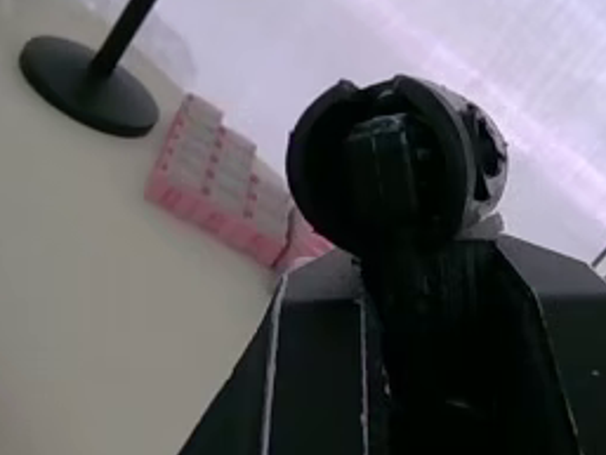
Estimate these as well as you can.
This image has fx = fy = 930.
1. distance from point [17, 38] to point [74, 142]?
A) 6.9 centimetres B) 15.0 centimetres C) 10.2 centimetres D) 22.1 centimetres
C
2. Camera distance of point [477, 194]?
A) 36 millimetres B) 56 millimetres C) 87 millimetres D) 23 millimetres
C
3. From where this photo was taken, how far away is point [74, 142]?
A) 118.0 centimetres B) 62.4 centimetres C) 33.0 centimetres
B
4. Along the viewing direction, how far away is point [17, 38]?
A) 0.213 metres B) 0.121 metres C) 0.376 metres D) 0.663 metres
D
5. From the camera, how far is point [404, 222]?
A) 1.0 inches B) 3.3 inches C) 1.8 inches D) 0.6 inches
B
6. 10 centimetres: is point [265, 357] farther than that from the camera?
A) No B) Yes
A
